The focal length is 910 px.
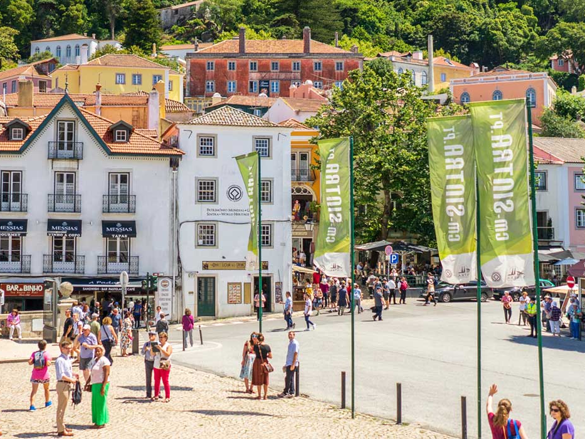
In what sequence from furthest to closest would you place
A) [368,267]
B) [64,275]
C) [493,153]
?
[368,267], [64,275], [493,153]

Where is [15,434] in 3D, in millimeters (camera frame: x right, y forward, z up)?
(-4892, 15696, -3826)

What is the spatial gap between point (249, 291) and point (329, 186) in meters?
22.4

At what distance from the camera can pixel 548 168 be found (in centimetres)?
6016

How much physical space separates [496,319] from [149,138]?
1780cm

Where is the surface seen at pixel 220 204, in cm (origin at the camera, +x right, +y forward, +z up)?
(-347, 4374, 71)

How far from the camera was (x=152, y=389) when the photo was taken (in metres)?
21.1

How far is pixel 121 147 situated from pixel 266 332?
1313cm

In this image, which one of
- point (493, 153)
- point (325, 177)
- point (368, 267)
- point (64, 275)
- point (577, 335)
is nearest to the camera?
point (493, 153)

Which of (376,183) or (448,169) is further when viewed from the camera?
(376,183)

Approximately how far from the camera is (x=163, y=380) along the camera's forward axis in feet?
64.3

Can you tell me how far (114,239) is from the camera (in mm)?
42083

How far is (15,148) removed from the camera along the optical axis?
40929mm

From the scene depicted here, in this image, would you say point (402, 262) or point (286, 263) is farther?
point (402, 262)

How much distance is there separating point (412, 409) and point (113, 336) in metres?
8.14

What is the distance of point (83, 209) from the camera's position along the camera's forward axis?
41709 mm

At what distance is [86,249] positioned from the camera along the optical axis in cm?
4173

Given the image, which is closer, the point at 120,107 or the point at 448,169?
the point at 448,169

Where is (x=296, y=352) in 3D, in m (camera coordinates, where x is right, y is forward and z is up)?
(0.07, 20.77, -3.00)

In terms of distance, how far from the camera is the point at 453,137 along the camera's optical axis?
62.2ft

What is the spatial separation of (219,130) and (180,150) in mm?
2152

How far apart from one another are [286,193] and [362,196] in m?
9.88

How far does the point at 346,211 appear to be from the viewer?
2152 cm
